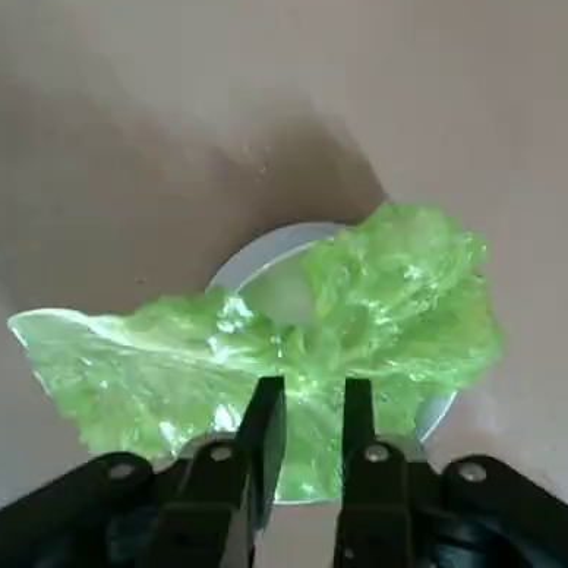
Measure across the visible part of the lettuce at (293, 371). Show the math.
Physical size ≈ 12.6 cm
Opposite edges: (81, 435), (492, 313)
Size in the image = √((492 - 81)² + (435 - 313)²) = 429 px
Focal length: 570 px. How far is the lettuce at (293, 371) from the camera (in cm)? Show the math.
Depth = focal length × physical size / size in the image = 570 × 12.6 / 429 = 16.7 cm
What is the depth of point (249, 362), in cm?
16.3
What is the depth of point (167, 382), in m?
0.163
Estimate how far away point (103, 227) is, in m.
0.206
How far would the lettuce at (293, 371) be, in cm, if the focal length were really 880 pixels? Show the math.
Depth = focal length × physical size / size in the image = 880 × 12.6 / 429 = 25.8 cm
